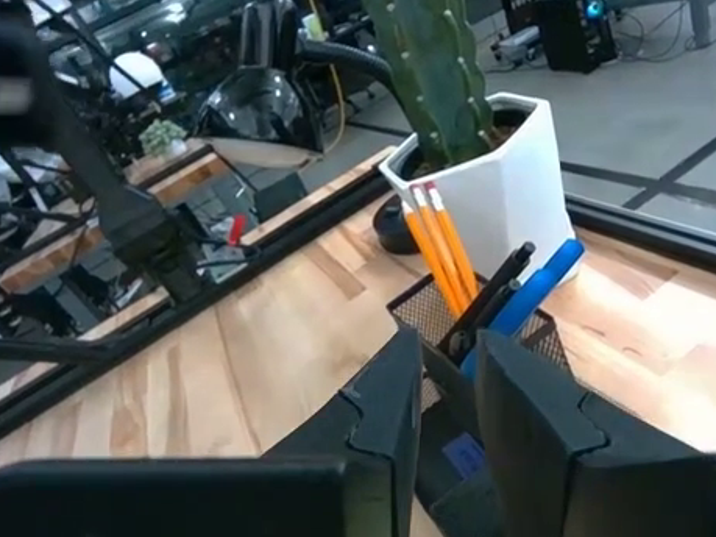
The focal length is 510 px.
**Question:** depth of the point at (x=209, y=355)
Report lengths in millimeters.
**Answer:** That's 597mm.

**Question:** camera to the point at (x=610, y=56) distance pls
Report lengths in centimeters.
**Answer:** That's 315.2cm.

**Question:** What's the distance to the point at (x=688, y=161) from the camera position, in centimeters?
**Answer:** Its depth is about 189.0cm.

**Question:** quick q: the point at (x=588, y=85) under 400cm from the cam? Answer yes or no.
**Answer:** Yes.

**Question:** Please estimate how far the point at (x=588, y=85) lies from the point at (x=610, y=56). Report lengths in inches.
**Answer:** roughly 13.8in

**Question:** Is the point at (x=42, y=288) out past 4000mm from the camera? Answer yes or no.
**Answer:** No.

